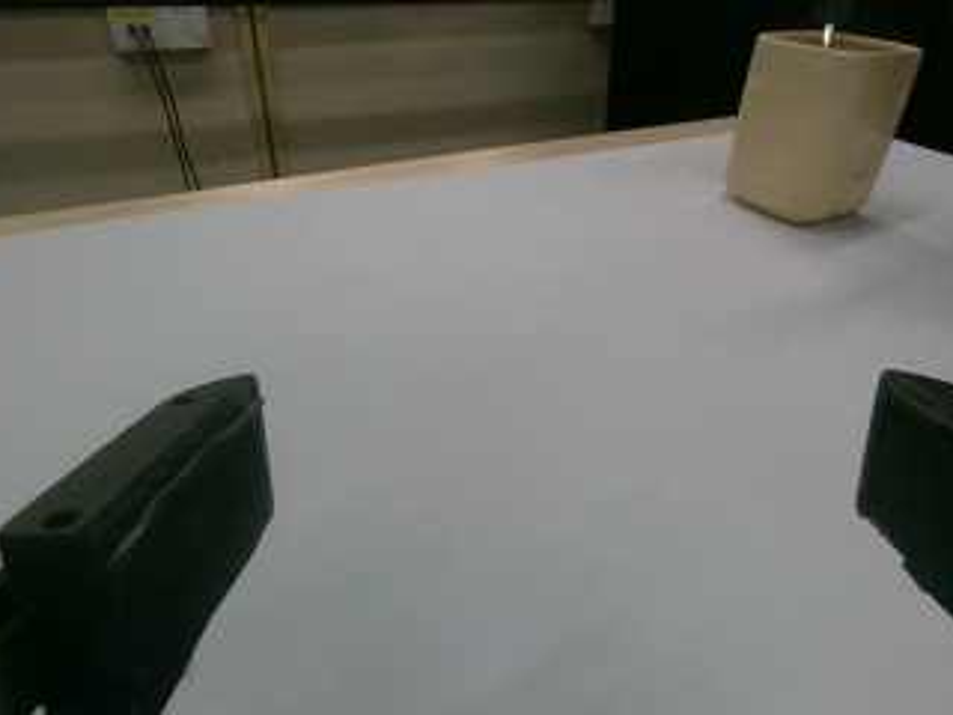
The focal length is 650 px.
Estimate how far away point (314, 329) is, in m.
0.31
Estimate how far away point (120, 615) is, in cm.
6.0
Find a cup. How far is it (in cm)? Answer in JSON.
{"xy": [820, 126], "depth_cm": 39.8}
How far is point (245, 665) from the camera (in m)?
0.17
